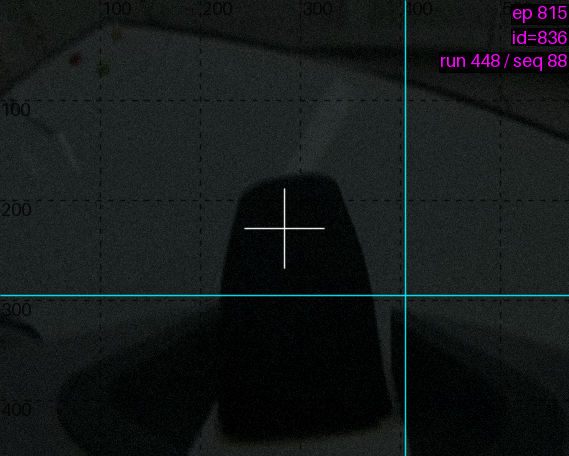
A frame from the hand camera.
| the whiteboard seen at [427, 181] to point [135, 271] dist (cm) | 34.9 |
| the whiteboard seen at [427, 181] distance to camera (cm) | 34.8 |
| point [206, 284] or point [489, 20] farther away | point [489, 20] |
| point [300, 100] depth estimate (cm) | 41.4 |
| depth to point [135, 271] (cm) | 28.5 |
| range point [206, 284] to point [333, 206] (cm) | 19.5 |
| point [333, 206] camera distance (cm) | 12.3 |
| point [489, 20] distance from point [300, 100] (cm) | 142.3 |
